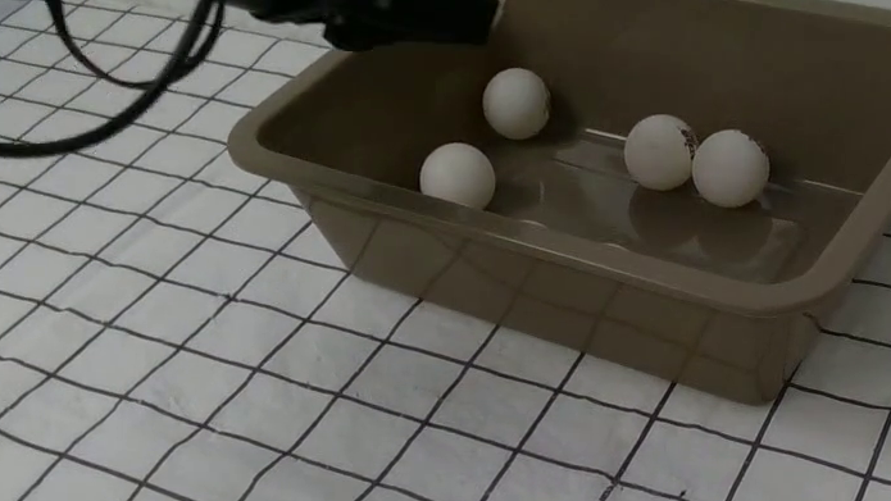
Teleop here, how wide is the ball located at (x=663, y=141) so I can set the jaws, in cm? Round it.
~4 centimeters
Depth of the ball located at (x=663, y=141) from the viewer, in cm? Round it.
~62 centimeters
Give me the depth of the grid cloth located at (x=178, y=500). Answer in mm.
~519 millimeters
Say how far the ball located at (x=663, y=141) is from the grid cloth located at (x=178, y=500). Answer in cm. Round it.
~30 centimeters
